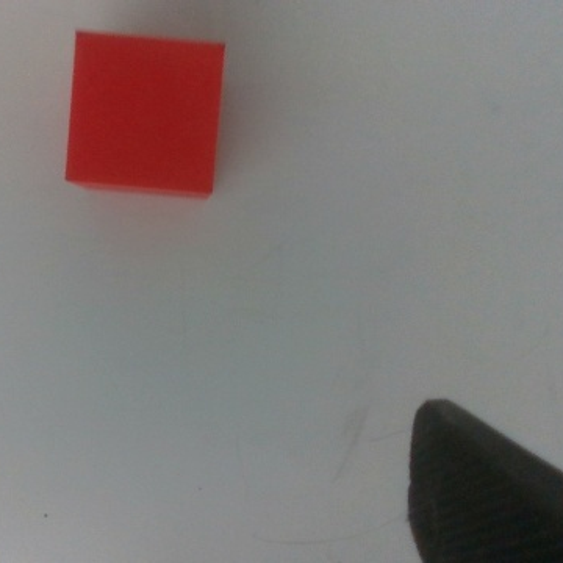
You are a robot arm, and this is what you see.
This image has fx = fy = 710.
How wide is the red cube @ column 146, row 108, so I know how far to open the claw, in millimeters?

48

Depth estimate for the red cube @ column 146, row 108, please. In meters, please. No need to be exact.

0.23

